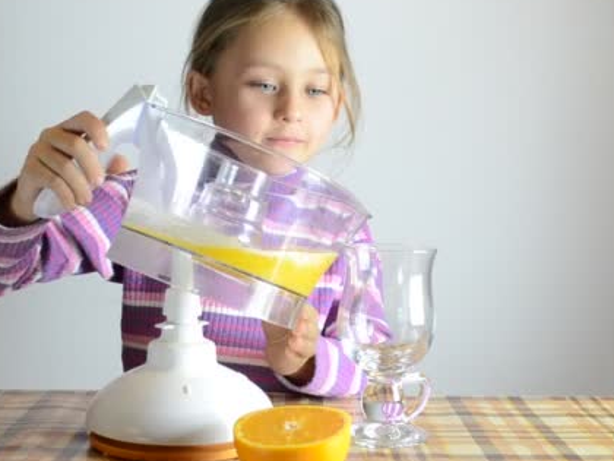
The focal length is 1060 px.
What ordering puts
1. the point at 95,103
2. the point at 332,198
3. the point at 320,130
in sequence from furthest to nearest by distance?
the point at 95,103
the point at 320,130
the point at 332,198

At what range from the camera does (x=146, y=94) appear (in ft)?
2.39

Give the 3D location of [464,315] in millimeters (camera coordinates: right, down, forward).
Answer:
(251, 135, 1696)

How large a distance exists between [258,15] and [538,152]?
24.8 inches

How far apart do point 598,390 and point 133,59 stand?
910 mm

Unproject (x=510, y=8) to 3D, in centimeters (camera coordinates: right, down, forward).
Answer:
(32, -34, 165)

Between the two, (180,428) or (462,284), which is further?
(462,284)

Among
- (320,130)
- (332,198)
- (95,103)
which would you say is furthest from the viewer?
(95,103)

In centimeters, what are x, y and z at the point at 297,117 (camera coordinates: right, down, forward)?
(-1, -12, 115)

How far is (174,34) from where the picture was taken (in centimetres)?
164

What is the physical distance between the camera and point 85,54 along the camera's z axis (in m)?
1.64

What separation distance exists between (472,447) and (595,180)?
0.96 metres

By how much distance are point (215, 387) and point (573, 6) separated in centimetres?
109

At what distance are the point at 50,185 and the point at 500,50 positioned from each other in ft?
3.29

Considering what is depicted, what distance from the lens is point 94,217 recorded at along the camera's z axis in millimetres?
1162

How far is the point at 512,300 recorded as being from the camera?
1.70 meters

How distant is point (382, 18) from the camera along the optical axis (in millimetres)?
1646

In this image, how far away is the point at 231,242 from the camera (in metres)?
0.73

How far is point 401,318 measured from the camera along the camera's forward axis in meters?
0.80

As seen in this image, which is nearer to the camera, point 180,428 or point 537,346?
point 180,428

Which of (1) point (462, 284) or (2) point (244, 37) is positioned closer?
(2) point (244, 37)

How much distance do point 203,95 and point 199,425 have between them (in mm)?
603

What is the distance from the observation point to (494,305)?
170 centimetres
